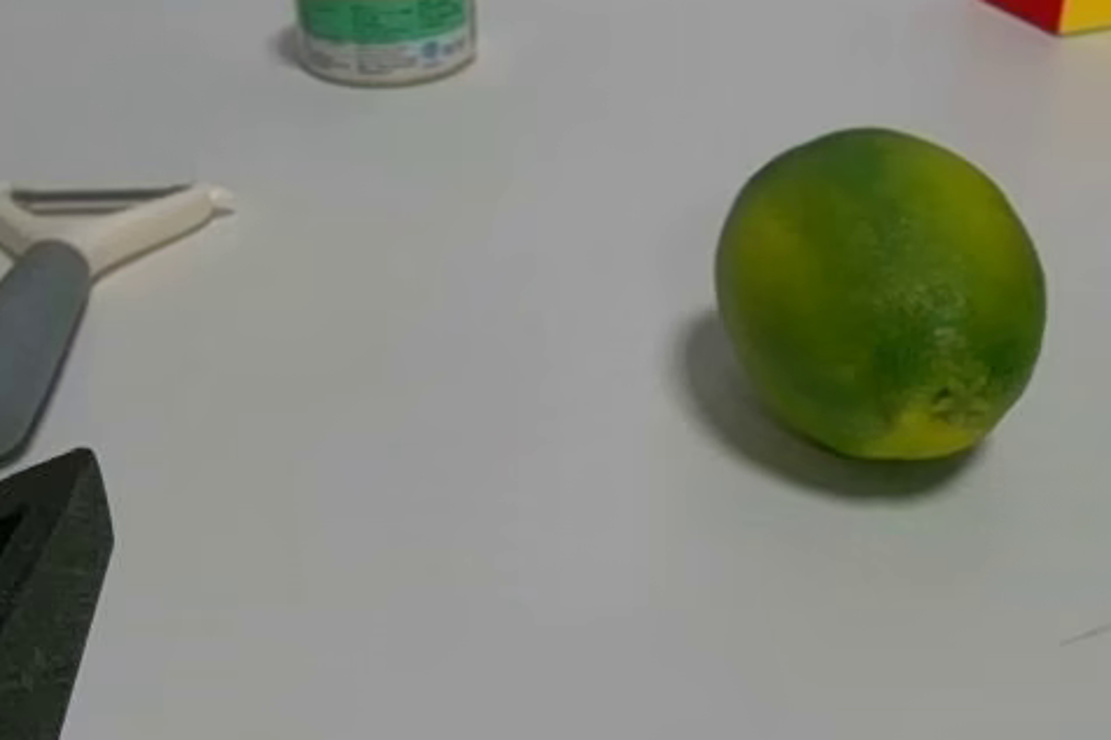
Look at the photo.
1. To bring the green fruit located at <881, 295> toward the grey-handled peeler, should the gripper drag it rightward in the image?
no
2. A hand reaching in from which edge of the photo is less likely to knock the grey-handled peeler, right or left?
right
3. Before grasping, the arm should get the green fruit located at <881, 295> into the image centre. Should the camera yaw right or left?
right
